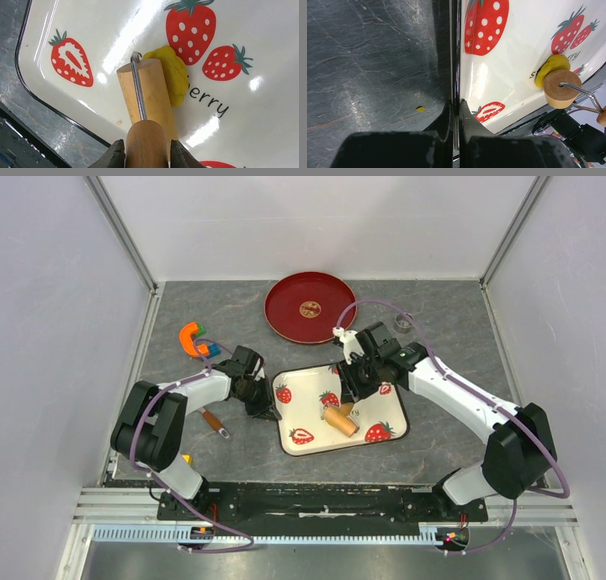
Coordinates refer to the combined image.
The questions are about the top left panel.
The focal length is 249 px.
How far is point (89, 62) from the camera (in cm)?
27.1
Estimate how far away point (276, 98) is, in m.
0.227
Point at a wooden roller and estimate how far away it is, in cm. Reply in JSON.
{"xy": [147, 87], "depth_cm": 21.0}
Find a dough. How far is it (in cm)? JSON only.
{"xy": [172, 70], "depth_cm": 22.8}
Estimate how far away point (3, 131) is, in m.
0.351
